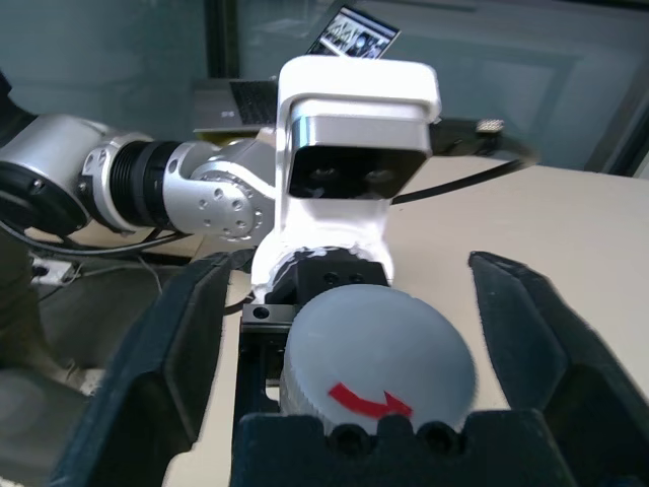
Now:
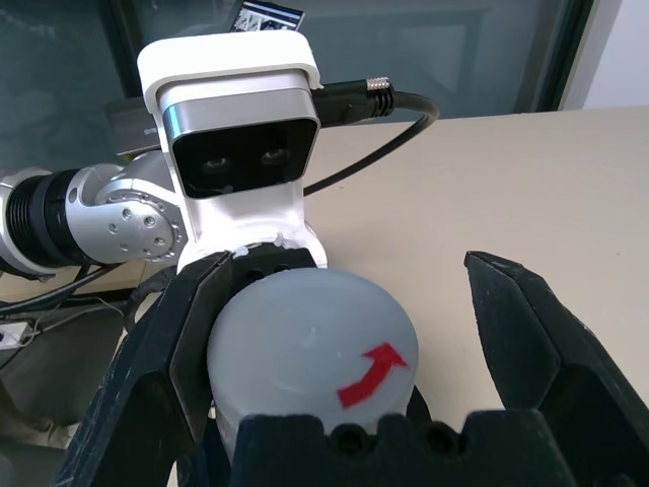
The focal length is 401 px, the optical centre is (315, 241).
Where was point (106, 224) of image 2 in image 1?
[198, 199]
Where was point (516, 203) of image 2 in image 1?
[574, 262]
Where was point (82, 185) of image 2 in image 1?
[182, 158]
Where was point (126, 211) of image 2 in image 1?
[218, 191]
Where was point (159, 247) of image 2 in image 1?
[239, 229]
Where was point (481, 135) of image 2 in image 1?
[549, 184]
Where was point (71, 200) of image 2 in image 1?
[170, 170]
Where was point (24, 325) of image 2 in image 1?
[68, 266]
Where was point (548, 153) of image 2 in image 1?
[616, 218]
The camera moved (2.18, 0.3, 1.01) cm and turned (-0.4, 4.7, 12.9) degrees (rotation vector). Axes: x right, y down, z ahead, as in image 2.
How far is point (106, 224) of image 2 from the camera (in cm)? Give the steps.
Match in image 1: (198, 199)
Lens distortion: small
Corrected for the turn = (198, 199) rotated by (0.4, -4.7, -12.9) degrees = (155, 227)
Disparity in x = 155 - 106 = 49 px
Pixels from centre = 155 - 315 = -160 px
Depth = (focal length * move right - pixels from centre * move ahead) / disparity = (401 * 2.18 - (-160) * 1.01) / 49 = (874.18 - (-161.6)) / 49 = 1035.78 / 49 = 21.1 cm
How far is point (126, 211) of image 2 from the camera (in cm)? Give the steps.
Match in image 1: (218, 191)
Lens distortion: small
Corrected for the turn = (218, 191) rotated by (0.4, -4.7, -12.9) degrees = (173, 214)
Disparity in x = 173 - 126 = 47 px
Pixels from centre = 173 - 315 = -142 px
Depth = (focal length * move right - pixels from centre * move ahead) / disparity = (401 * 2.18 - (-142) * 1.01) / 47 = (874.18 - (-143.42)) / 47 = 1017.6 / 47 = 21.7 cm
